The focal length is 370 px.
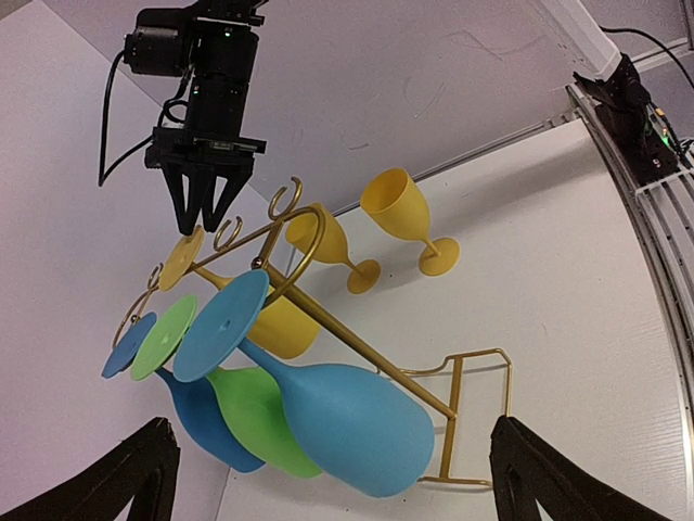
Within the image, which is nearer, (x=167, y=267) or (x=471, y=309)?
(x=167, y=267)

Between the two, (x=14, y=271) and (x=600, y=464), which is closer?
(x=600, y=464)

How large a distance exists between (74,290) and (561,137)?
0.880 metres

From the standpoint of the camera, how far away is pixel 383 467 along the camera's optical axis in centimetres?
21.1

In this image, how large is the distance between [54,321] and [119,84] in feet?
1.736

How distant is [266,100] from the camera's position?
2.344ft

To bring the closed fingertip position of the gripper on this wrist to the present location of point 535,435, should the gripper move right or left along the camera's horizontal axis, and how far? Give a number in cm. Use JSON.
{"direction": "right", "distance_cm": 5.1}

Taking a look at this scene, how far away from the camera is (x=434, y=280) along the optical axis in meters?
0.567

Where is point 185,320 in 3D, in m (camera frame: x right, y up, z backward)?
(-0.102, -0.045, -0.232)

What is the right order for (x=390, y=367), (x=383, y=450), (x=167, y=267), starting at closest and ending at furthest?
(x=383, y=450), (x=390, y=367), (x=167, y=267)

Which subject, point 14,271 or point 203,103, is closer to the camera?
point 203,103

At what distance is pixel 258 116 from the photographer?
74.9cm

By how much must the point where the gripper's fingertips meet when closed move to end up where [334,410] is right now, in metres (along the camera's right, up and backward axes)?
(-0.001, -0.041, -0.115)

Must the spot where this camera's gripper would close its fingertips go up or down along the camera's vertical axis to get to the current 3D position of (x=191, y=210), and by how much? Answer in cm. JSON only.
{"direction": "up", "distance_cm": 9.4}

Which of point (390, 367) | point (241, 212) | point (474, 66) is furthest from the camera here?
point (241, 212)

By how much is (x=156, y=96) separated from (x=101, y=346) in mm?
555

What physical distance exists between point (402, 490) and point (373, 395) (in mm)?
77

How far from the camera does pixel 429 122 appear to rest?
2.264 feet

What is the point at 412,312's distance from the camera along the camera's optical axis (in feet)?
1.835

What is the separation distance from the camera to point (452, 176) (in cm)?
68.3

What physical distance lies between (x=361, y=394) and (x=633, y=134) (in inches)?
20.04

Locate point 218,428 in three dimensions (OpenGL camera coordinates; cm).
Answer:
(-10.9, -16.0, -30.4)

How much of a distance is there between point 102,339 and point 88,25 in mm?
671

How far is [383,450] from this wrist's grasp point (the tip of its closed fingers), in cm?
14.2

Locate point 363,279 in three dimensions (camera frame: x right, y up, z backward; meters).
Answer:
(0.049, -0.046, -0.677)

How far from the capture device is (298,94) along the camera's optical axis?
0.693 meters

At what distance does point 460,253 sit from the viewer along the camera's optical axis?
1.847 feet
